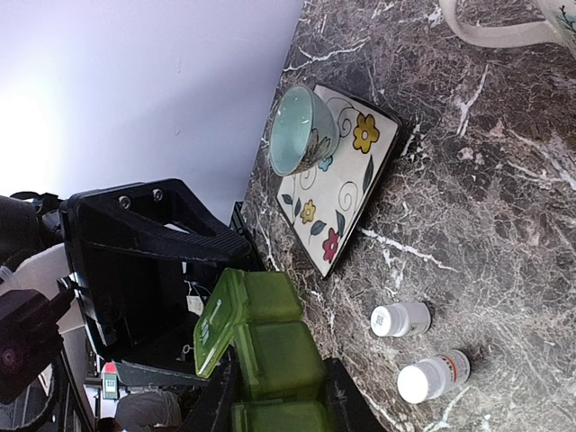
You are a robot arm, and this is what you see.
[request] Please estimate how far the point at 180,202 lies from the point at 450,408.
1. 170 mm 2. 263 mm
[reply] 2. 263 mm
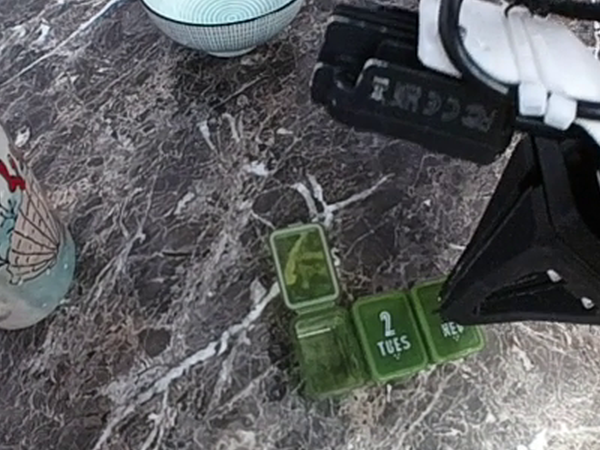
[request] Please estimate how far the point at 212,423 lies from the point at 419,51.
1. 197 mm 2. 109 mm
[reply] 1. 197 mm
